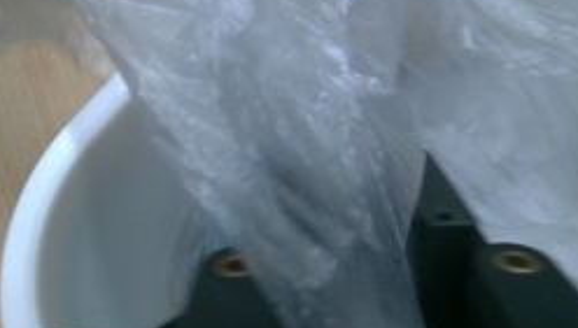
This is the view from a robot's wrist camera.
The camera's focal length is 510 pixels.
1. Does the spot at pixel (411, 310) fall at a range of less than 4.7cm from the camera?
no
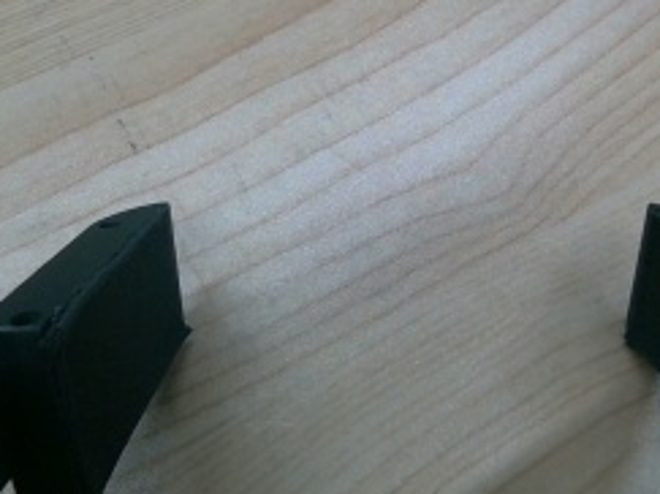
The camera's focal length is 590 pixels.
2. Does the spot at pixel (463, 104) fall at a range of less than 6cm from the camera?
no
